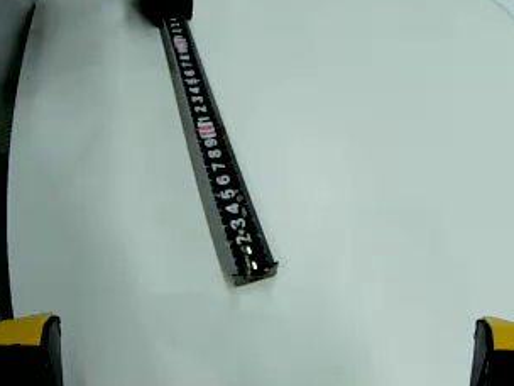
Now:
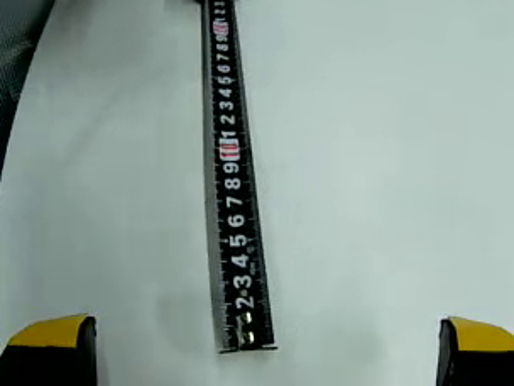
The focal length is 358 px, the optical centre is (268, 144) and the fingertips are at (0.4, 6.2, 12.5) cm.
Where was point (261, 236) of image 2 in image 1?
[260, 225]
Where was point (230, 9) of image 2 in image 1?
[185, 27]
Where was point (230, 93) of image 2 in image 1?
[202, 99]
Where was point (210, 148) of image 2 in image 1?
[196, 153]
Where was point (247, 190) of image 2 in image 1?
[238, 183]
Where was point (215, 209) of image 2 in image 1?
[213, 203]
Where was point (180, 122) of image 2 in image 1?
[159, 133]
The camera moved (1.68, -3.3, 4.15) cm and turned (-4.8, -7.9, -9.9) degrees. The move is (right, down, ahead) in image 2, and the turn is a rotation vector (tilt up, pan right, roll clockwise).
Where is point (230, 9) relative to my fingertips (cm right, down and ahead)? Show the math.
In image 1: (185, 27)
Lens distortion: too large to triangulate
Depth ≈ 24.6 cm
Right of the camera ≈ -2.7 cm
Down from the camera ≈ -9.8 cm
From the fingertips = (right, down, depth) - fingertips = (-2.7, -9.8, 24.6) - (0.4, 6.2, 12.5) = (-3.1, -16.0, 12.1) cm
Between the fingers? no
